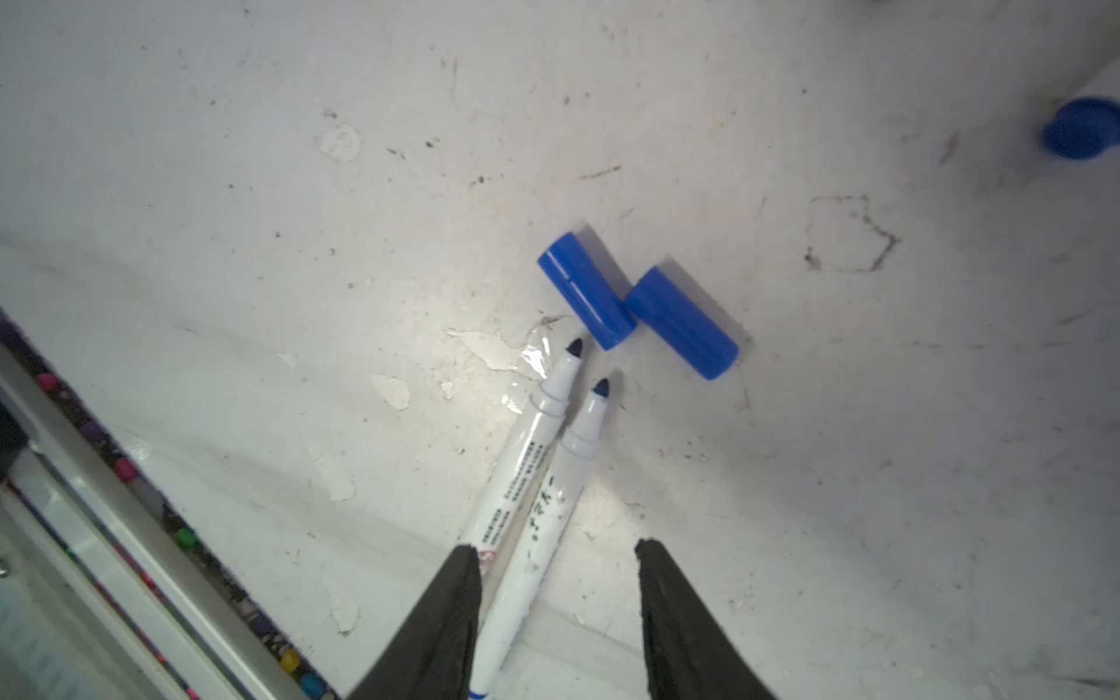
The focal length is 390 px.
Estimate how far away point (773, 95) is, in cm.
10.9
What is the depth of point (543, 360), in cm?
13.4
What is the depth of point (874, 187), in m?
0.108
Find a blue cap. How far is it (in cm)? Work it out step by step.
Position in the image: (566, 263)
Endpoints: (552, 245), (624, 339)
Span in pixels = sqrt((624 - 552)^2 + (339 - 245)^2) = 118 px
Actual span ≈ 3.4 cm
Distance = focal length * actual span / span in pixels = 390 * 3.4 / 118 = 11.2 cm
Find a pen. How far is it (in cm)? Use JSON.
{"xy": [573, 458], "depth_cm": 12.6}
